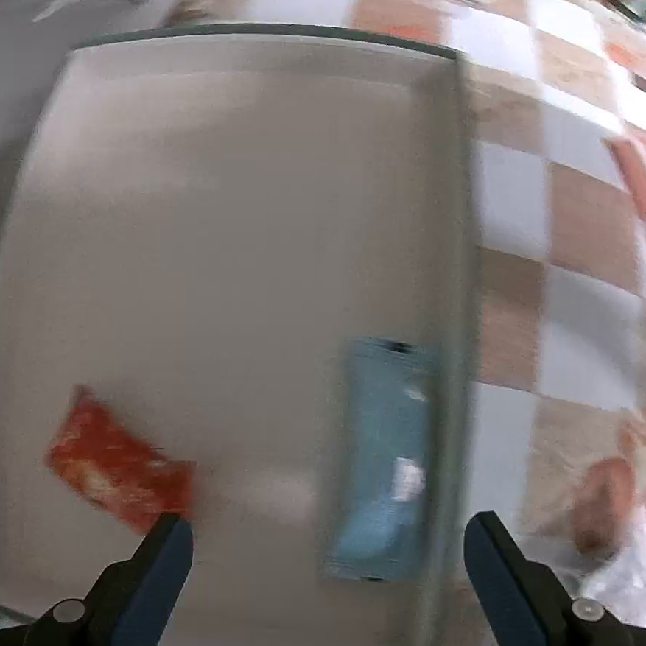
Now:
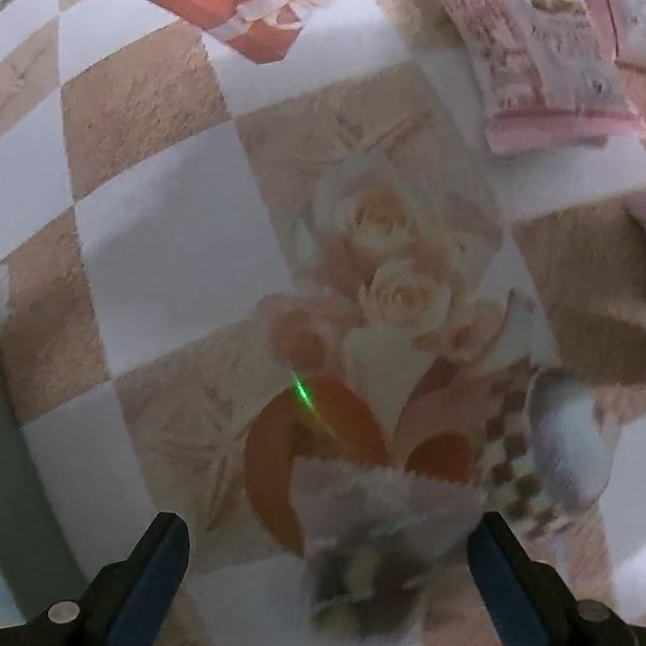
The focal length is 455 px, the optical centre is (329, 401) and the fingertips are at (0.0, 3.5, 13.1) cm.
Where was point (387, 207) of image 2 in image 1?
out of view
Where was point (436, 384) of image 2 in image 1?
out of view
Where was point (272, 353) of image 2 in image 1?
[614, 436]
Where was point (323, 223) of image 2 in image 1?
out of view
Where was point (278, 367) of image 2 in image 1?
[613, 445]
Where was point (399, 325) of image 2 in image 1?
out of view
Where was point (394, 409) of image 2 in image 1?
[641, 490]
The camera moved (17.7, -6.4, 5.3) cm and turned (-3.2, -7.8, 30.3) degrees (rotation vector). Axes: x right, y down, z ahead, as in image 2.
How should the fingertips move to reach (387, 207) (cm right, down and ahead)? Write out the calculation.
Same point in image 1: out of view, so can't triangulate
Depth ≈ 12.3 cm
Right of the camera ≈ 1.7 cm
Down from the camera ≈ -5.7 cm
Offset = (right, down, depth) - fingertips = (1.7, -5.7, 12.3) - (0.0, 3.5, 13.1) = (1.7, -9.2, -0.8) cm
Would the fingertips close on that exact spot? no
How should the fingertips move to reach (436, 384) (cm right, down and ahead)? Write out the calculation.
Same point in image 1: out of view, so can't triangulate
Depth ≈ 12.3 cm
Right of the camera = (x - centre x) * depth / focal length = (436 - 329) * 12.3 / 455 = 2.9 cm
Down from the camera = (y - centre y) * depth / focal length = (384 - 401) * 12.3 / 455 = -0.5 cm
Offset = (right, down, depth) - fingertips = (2.9, -0.5, 12.3) - (0.0, 3.5, 13.1) = (2.9, -4.0, -0.8) cm
Would the fingertips close on that exact spot? no
